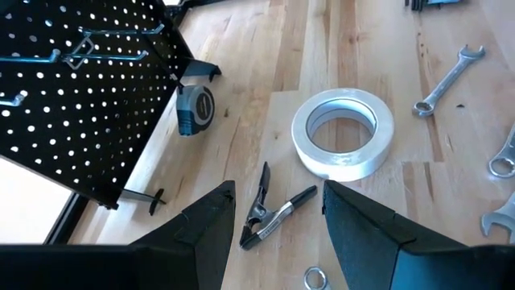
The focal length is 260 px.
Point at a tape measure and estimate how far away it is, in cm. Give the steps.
Position in the image: (195, 109)
Edges: (195, 85), (195, 134)
Span in the image = 134 − 85 = 49 px
Real span ≈ 6.6 cm
Distance from the camera = focal length × real span ÷ span in the image = 260 × 6.6 ÷ 49 = 35.0 cm
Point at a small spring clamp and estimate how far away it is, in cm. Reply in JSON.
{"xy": [273, 213], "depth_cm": 29.0}
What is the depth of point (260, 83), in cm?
44.1
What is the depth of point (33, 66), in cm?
26.4
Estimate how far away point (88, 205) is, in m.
0.406
